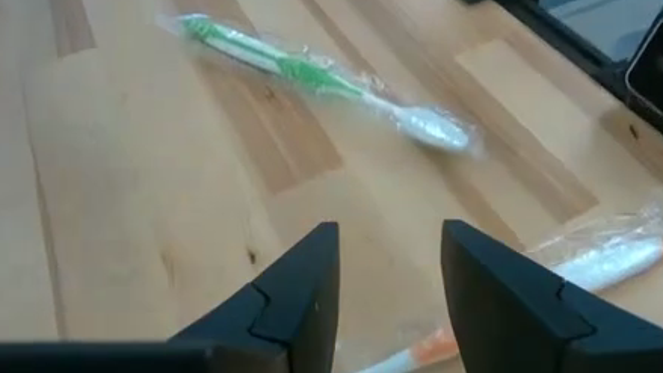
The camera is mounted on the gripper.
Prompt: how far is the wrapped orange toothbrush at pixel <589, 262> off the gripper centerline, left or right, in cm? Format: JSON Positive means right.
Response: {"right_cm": 8.5}

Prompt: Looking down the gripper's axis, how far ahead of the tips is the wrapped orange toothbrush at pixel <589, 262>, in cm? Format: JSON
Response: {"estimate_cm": 7.2}

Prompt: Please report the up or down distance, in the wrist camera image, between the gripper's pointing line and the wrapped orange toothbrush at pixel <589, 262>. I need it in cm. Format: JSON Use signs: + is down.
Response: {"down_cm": 5.1}

